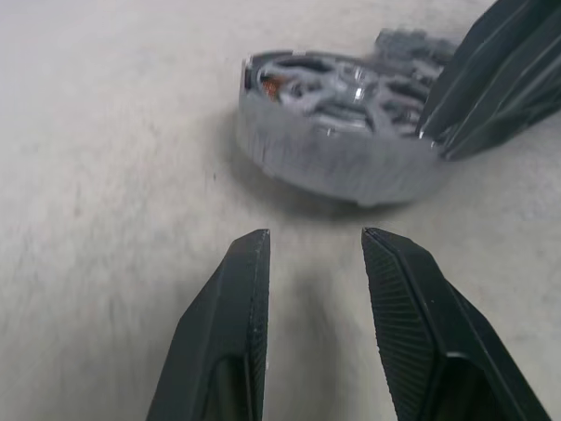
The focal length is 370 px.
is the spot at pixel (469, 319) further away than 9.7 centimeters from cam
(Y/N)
N

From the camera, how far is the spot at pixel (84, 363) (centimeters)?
9.9 centimeters

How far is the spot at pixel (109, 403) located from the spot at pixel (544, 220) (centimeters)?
15.2 centimeters

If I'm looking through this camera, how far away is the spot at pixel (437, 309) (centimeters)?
6.5 centimeters

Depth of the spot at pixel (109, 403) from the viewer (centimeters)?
9.3 centimeters

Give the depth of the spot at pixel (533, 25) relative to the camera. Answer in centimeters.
9.1 centimeters

